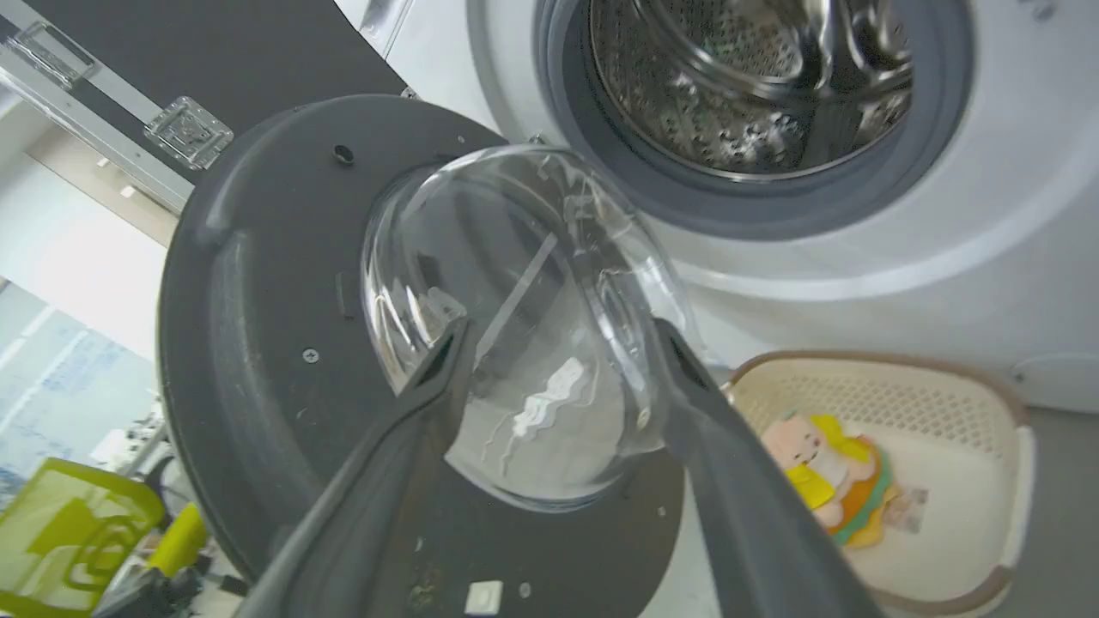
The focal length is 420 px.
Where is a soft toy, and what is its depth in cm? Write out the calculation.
Position in the image: (816, 481)
Endpoints: (793, 413), (880, 525)
Apparent size = √((880 - 793)² + (525 - 413)²) = 142 px
Actual size ≈ 16.2 cm
Depth = focal length × actual size / apparent size = 420 × 16.2 / 142 = 47.9 cm
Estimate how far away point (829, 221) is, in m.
0.389
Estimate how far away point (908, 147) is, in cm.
30.1
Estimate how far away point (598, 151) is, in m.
0.480
